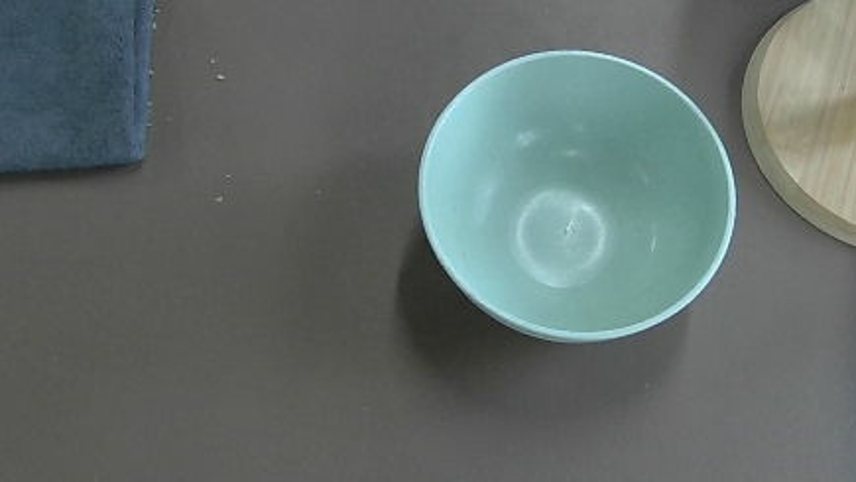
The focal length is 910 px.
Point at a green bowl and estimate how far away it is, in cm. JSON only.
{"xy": [575, 191], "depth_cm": 43.0}
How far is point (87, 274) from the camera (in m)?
0.418
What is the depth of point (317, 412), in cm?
40.0
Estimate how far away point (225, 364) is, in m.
0.406
